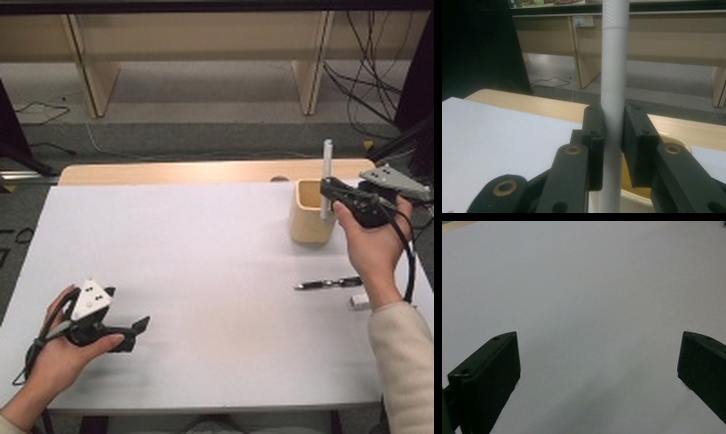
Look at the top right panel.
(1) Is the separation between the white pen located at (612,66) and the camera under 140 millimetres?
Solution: yes
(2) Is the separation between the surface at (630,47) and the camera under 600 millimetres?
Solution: no
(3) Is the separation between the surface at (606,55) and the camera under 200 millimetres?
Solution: yes
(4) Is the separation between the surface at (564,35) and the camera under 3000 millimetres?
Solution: yes
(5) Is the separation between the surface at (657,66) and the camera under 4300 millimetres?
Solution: yes
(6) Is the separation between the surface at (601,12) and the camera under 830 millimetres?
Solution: no
